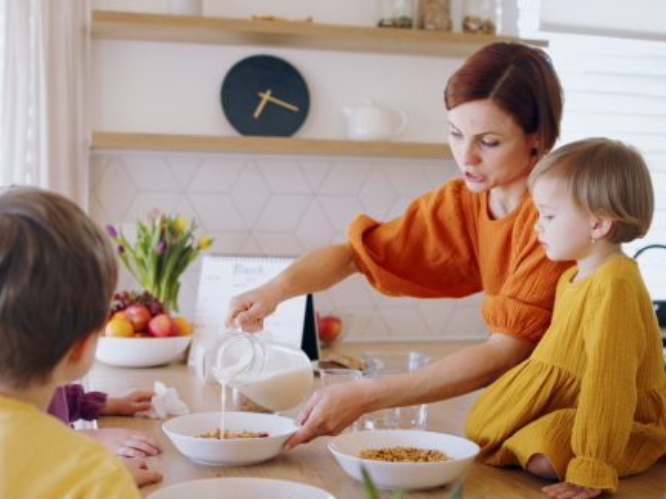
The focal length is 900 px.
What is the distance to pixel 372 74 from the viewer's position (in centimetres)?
322

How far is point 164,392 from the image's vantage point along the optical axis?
71.2 inches

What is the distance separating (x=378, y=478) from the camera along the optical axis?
1.22 metres

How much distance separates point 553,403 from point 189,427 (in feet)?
1.89

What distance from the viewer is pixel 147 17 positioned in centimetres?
282

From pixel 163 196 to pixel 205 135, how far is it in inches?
11.2

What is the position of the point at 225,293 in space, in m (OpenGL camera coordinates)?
(-0.31, -0.13, -2.60)

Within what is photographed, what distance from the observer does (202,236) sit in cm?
301

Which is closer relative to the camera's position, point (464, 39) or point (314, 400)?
point (314, 400)

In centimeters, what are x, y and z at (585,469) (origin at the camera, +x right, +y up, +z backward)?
(35, -30, -124)

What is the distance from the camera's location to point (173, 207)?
3.06 m

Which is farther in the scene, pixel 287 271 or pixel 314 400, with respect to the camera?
pixel 287 271

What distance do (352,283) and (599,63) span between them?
1.32m

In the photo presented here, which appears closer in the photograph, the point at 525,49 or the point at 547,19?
the point at 525,49

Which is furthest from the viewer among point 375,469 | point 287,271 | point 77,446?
point 287,271

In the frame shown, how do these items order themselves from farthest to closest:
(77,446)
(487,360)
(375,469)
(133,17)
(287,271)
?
(133,17)
(287,271)
(487,360)
(375,469)
(77,446)

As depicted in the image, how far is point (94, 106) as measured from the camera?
9.78ft

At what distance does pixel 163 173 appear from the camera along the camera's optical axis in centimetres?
305

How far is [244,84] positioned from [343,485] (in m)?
2.04

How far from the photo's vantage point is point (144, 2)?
2994mm

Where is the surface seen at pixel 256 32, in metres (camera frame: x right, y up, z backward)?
(-0.25, 0.71, -2.94)

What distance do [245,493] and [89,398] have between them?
0.66 m

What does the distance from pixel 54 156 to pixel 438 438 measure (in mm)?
1831
